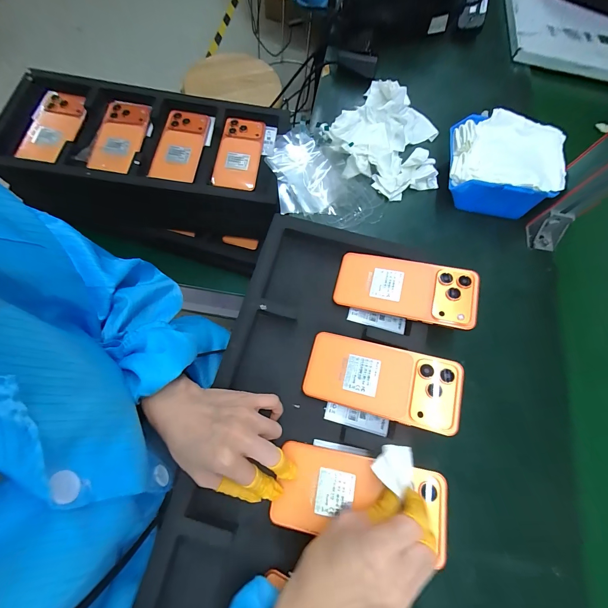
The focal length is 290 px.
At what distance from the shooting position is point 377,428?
1.082ft

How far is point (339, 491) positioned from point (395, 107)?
54.5 centimetres

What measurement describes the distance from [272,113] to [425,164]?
30.5 centimetres

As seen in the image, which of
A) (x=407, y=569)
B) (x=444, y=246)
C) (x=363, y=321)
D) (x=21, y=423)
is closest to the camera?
(x=21, y=423)

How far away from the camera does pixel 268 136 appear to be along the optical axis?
0.56 metres

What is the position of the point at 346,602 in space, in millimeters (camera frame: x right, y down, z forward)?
(31, 219, 215)

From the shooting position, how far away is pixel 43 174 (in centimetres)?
46.4

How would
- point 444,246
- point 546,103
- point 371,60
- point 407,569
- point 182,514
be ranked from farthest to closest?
1. point 546,103
2. point 371,60
3. point 444,246
4. point 182,514
5. point 407,569

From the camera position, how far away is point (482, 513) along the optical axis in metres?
0.32

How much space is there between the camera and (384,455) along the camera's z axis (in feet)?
0.93

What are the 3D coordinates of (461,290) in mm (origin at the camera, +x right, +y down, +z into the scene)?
(185, -16, 346)

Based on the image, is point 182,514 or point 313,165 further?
point 313,165

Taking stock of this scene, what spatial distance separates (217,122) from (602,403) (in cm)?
99.2

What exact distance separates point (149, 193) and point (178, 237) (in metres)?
0.11

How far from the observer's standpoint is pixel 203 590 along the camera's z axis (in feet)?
0.93

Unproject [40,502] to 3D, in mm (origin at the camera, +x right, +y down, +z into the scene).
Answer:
(-153, 115, 170)

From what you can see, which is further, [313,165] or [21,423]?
[313,165]

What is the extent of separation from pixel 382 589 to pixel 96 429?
235 millimetres

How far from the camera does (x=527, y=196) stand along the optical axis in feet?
1.27

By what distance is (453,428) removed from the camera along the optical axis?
29.5cm

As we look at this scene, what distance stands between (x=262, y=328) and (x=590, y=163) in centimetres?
43.3

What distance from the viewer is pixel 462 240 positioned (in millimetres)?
433

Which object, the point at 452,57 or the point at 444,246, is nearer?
the point at 444,246
